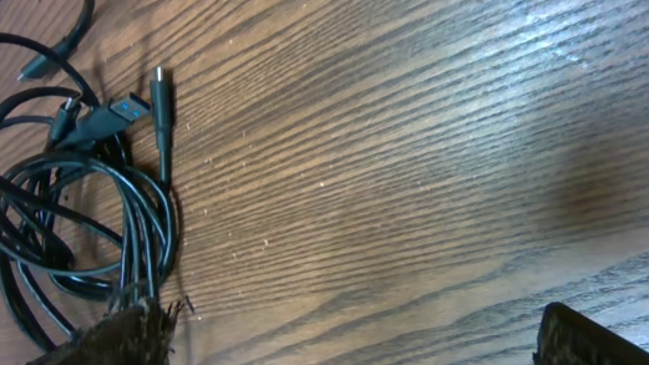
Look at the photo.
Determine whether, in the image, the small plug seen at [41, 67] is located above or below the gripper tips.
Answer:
above
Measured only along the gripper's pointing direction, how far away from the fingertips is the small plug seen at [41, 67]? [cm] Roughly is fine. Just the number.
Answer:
17
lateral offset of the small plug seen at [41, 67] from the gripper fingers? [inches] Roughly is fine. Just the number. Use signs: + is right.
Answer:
-8
